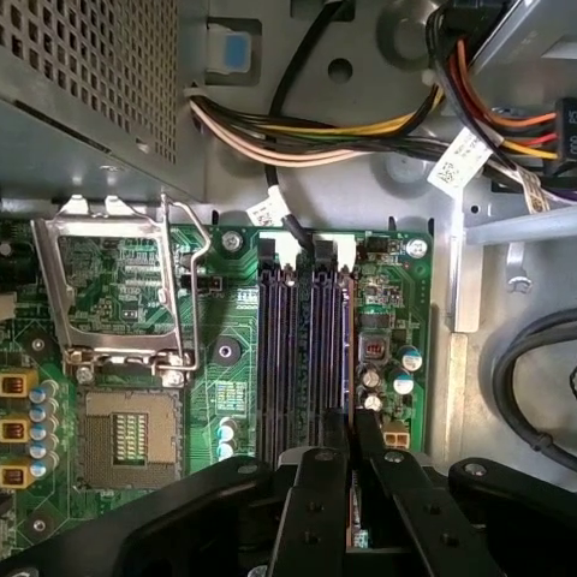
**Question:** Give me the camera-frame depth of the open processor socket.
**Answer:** The open processor socket sits about 190 mm away.

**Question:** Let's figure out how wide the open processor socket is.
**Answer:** My estimate is 40 mm.

